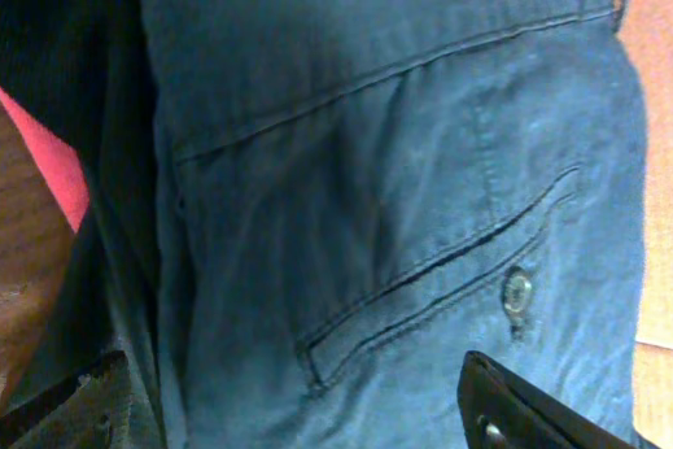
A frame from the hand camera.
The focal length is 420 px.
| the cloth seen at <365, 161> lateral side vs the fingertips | right |
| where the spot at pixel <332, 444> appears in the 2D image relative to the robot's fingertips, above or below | below |
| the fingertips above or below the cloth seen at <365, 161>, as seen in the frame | below |
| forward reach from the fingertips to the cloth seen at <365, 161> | 0.038 m |
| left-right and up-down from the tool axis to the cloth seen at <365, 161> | right 0.019 m and up 0.042 m |
